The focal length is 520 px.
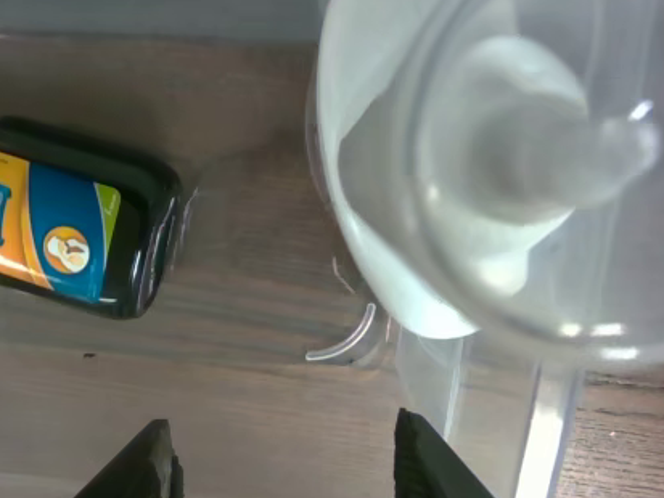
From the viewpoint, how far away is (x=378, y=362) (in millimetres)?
194

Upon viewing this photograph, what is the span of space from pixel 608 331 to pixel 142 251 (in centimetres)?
16.1

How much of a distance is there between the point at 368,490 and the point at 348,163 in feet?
0.42

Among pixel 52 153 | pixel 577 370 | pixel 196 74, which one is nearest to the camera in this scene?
pixel 52 153

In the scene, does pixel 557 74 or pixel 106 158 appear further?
pixel 557 74

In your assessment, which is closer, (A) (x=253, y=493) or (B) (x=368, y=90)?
(B) (x=368, y=90)

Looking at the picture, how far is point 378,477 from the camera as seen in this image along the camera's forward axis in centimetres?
20.5

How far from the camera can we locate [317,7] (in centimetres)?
16.6

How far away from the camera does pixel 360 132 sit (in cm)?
16.6

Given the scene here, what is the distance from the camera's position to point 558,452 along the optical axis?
205 millimetres

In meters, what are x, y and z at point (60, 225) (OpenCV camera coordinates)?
(-0.077, -0.007, 0.139)

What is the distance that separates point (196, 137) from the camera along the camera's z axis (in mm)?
173

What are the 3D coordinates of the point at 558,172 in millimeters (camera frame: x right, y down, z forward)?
(71, -24, 177)

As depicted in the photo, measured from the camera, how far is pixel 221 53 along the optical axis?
16.8cm

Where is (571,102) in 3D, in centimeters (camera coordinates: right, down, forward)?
(7.3, -4.5, 17.3)

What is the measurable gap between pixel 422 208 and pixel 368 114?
1.32 inches

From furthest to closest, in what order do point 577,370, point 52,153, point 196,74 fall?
point 577,370
point 196,74
point 52,153

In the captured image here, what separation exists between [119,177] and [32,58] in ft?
0.21

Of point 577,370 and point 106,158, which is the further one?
point 577,370

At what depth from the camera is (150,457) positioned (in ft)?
0.24

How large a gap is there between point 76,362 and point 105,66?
11.0 cm

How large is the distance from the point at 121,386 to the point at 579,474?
0.580ft

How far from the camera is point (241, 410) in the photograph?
19.6cm
